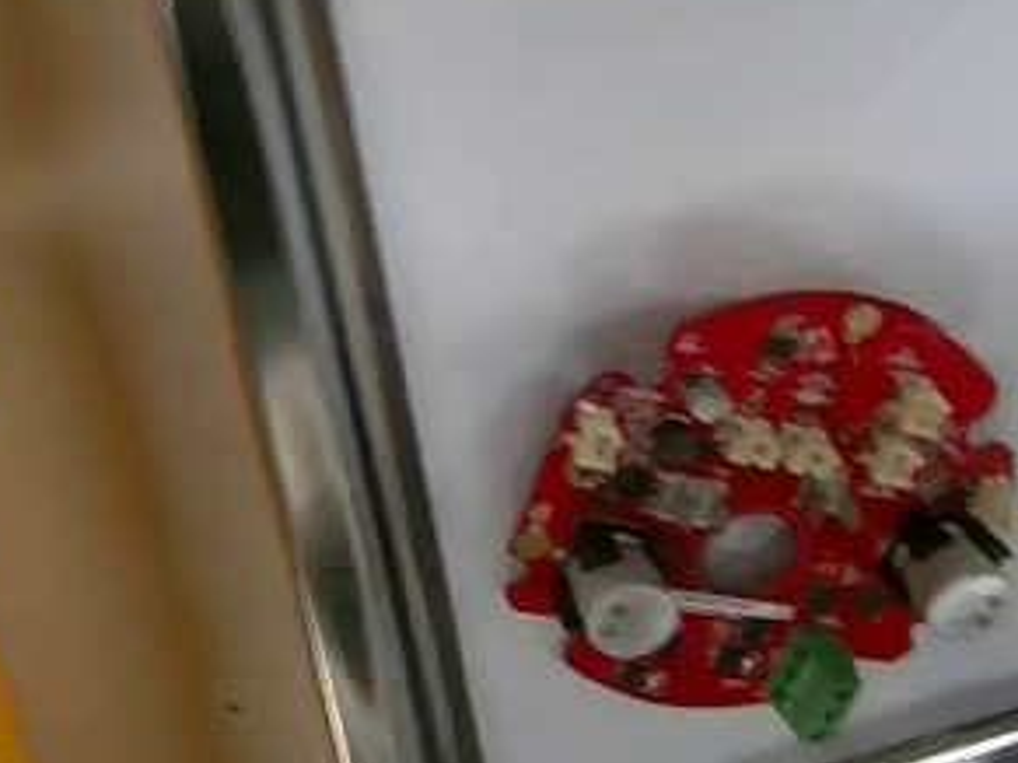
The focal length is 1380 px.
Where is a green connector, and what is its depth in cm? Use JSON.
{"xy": [813, 687], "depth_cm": 25.5}
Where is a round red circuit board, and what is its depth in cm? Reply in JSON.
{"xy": [830, 428], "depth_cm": 23.9}
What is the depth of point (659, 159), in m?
0.236
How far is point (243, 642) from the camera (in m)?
0.253
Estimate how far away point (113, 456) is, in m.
0.240
